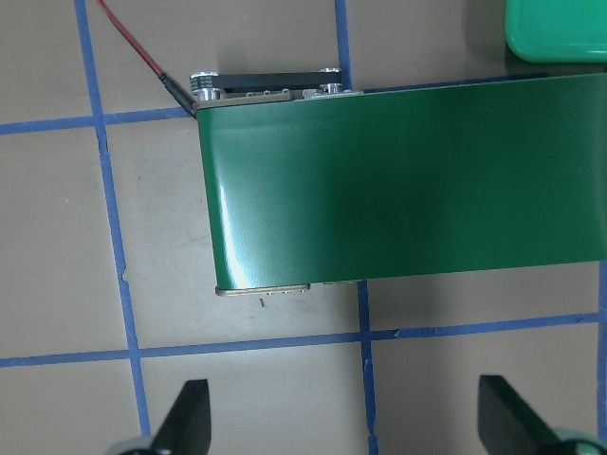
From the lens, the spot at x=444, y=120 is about 348 millimetres away.
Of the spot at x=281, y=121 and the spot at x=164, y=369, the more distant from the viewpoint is the spot at x=164, y=369.
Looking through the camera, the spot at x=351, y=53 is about 407 millimetres away.
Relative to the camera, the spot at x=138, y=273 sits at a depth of 444 millimetres.
